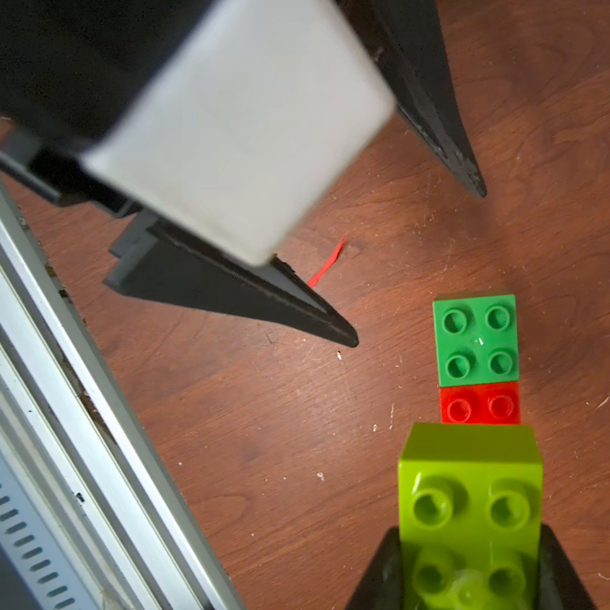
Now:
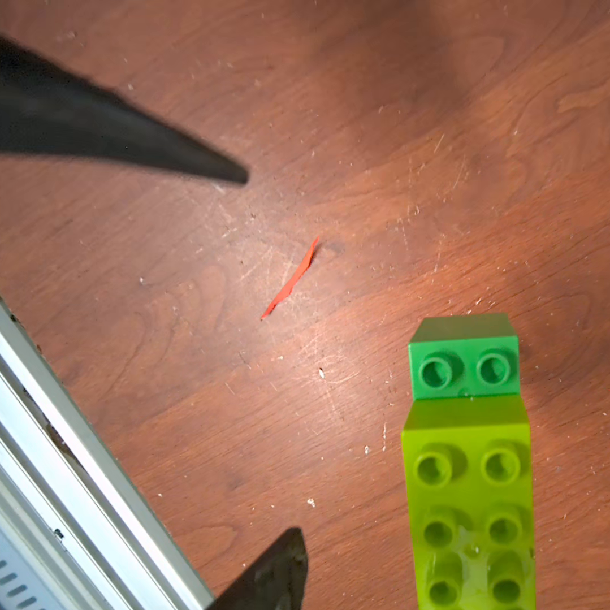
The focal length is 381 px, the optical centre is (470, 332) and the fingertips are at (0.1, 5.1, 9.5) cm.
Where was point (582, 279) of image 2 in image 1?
[570, 283]
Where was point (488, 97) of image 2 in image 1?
[496, 128]
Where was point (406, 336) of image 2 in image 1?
[417, 326]
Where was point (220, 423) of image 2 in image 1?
[243, 398]
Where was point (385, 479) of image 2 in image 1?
[389, 456]
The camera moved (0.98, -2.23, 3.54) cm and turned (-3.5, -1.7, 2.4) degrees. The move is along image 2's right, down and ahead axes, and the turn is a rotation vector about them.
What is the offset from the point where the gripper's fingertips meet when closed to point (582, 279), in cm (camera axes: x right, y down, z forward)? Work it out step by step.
In image 1: (570, 283)
Lens distortion: small
With the camera's turn undone = (570, 283) rotated by (3.5, 1.7, -2.4) degrees = (581, 254)
Parallax in y = 254 - 279 = -25 px
Pixels from centre = 254 - 332 = -78 px
Depth = (focal length · move down - pixels from centre · move ahead) / parallax = (381 · (-2.23) - (-78) · 3.54) / (-25) = (-849.63 - (-276.12)) / (-25) = -573.51 / (-25) = 22.9 cm
Right of the camera ≈ 6.7 cm
Down from the camera ≈ -3.0 cm
From the fingertips = (right, down, depth) - fingertips = (6.7, -3.0, 22.9) - (0.1, 5.1, 9.5) = (6.6, -8.1, 13.4) cm
Between the fingers? no
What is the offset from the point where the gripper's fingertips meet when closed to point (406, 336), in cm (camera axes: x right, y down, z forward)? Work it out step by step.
In image 1: (417, 326)
Lens distortion: small
With the camera's turn undone = (417, 326) rotated by (3.5, 1.7, -2.4) degrees = (428, 305)
Parallax in y = 305 - 336 = -31 px
Pixels from centre = 305 - 332 = -27 px
Depth = (focal length · move down - pixels from centre · move ahead) / parallax = (381 · (-2.23) - (-27) · 3.54) / (-31) = (-849.63 - (-95.58)) / (-31) = -754.05 / (-31) = 24.3 cm
Right of the camera = (x - centre x) · depth / focal length = (406 - 470) · 24.3 / 381 = -4.1 cm
Down from the camera = (y - centre y) · depth / focal length = (336 - 332) · 24.3 / 381 = 0.3 cm
From the fingertips = (right, down, depth) - fingertips = (-4.1, 0.3, 24.3) - (0.1, 5.1, 9.5) = (-4.2, -4.8, 14.8) cm
Between the fingers? no
